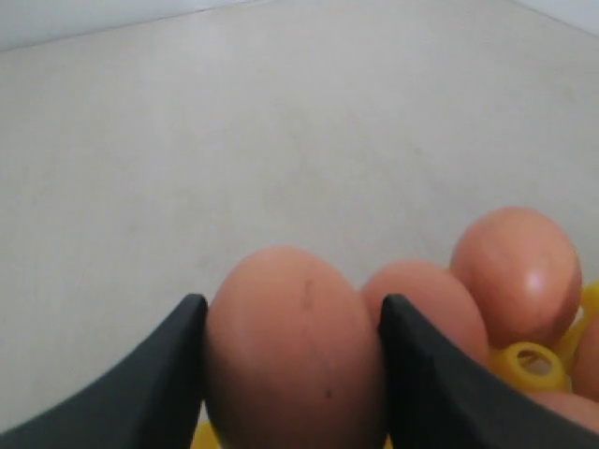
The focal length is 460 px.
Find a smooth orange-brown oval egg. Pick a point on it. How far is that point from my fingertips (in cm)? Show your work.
Where the fingertips would meet: pixel (296, 327), depth ~ 12.0 cm
Smooth orange-brown oval egg: pixel (294, 369), depth ~ 9.0 cm
Ahead = object depth - fingertip depth = 9.0 - 12.0 = -3.0 cm
Right of the fingertips ~ 0.0 cm
Down from the fingertips ~ 0.0 cm
Distance = sqrt(ahead**2 + right**2 + down**2) = sqrt((-3.0)**2 + 0.0**2 + 0.0**2) = 3.0 cm
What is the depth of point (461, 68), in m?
0.423
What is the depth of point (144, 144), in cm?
37.6
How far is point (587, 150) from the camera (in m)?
0.303
